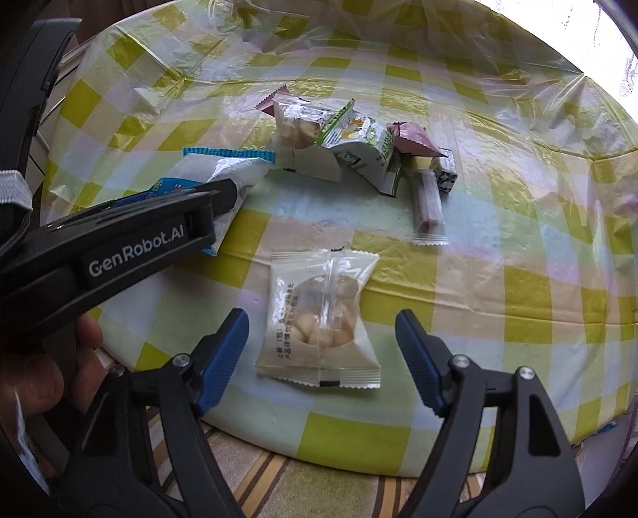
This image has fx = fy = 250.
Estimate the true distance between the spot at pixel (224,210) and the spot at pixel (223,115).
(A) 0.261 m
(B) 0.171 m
(B) 0.171 m
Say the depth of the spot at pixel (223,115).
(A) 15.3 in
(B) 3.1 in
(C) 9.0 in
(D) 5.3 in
(C) 9.0 in
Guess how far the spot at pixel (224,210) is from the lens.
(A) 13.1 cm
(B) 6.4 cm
(A) 13.1 cm
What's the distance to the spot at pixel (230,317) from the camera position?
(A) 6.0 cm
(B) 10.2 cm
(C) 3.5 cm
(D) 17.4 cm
(B) 10.2 cm
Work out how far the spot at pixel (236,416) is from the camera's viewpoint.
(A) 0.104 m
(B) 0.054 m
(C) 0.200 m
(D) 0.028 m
(A) 0.104 m
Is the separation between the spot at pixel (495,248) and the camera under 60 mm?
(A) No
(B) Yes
(A) No
